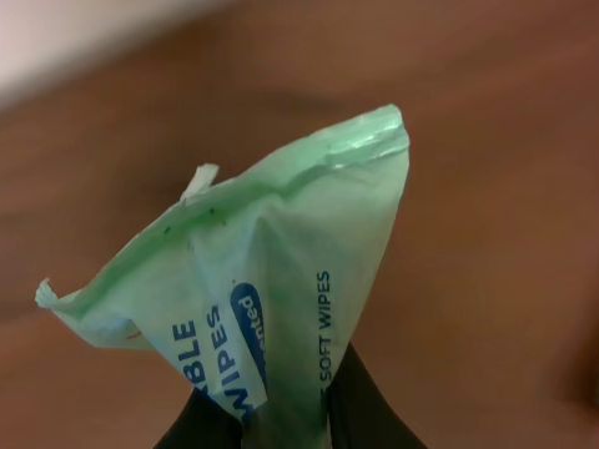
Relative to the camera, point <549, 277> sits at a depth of 0.201m.
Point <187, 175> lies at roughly 0.191m from the camera.
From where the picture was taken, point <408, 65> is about 0.218m away.
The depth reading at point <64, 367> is 0.168m.
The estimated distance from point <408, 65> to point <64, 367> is 0.222m.
